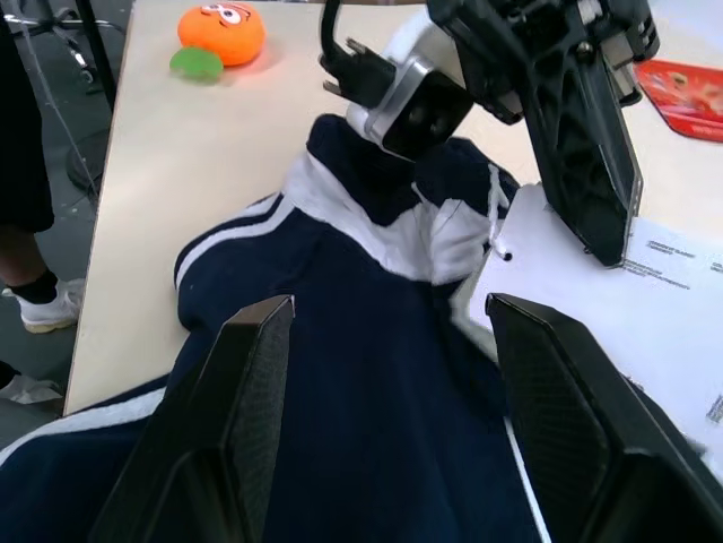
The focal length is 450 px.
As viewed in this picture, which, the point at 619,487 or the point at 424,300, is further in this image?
the point at 424,300

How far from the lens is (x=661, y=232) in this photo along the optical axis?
15.7 cm

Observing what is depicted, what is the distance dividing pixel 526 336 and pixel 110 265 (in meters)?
0.245

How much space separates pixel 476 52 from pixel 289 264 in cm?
12.8

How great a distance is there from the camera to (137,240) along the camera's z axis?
0.886 ft

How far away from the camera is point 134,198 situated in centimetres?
29.5

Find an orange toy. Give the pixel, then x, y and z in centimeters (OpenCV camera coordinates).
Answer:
(223, 26), at (-12.3, -22.3, 40.2)

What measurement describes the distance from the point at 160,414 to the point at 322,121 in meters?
0.236

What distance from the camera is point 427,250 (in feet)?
0.764

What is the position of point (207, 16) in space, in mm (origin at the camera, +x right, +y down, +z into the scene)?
(-136, -230, 398)

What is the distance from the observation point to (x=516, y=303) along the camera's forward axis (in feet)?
0.306

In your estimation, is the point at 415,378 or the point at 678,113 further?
the point at 678,113

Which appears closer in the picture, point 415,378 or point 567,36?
point 567,36

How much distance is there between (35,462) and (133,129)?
0.894 ft

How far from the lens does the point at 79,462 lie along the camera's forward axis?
0.507 ft

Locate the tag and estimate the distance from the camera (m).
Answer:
[644, 294], 0.152 m

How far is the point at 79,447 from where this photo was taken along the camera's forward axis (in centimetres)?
15.8

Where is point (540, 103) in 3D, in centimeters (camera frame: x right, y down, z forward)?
(6.6, -6.0, 15.9)

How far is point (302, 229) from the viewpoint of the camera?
24.6 centimetres
